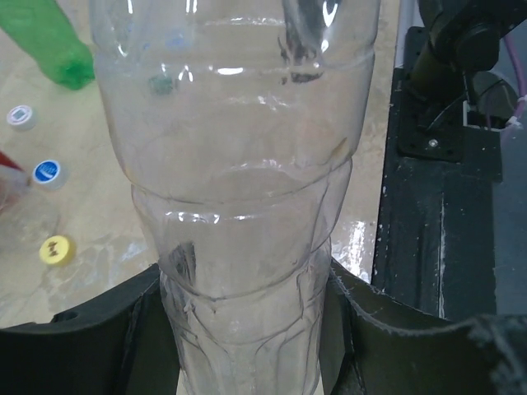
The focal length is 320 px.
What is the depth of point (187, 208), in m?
0.062
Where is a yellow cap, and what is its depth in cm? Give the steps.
Location: (57, 249)
Edge pixels: (57, 235), (57, 265)
Size in the image = 265 − 235 = 30 px
Actual size ≈ 3.0 cm
Depth = focal length × actual size / size in the image = 320 × 3.0 / 30 = 32.0 cm
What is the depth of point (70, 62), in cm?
37.5
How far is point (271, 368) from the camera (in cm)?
8.9
